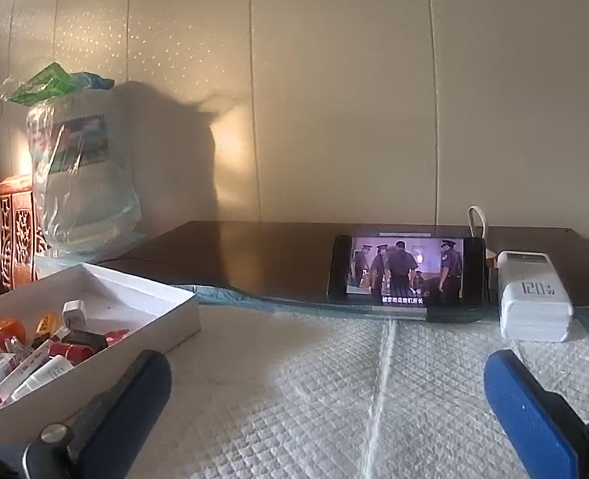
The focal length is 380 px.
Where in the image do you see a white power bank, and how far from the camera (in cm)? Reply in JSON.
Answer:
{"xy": [535, 304], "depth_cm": 27.6}

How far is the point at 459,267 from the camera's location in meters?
0.34

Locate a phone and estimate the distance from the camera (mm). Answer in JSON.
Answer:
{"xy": [407, 270], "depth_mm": 356}

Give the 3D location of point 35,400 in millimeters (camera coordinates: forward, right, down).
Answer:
(201, -186, 111)

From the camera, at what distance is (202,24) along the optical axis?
0.77 metres

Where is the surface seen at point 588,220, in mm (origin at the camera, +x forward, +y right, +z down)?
(597, 598, -40)

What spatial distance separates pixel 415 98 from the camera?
2.189ft

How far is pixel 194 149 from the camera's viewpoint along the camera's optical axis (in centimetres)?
86.7

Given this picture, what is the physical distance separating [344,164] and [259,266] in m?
0.33

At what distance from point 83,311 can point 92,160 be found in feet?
1.72

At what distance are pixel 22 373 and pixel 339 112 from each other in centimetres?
69.0

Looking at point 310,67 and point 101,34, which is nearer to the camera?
point 310,67

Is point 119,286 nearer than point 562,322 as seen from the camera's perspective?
No

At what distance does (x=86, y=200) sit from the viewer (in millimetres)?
770

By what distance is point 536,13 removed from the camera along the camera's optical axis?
1.722 feet

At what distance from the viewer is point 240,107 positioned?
0.80m

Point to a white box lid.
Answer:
(160, 310)

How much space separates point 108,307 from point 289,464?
325 millimetres

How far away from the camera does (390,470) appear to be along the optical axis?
0.597 feet

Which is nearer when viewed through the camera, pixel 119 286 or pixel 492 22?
pixel 119 286
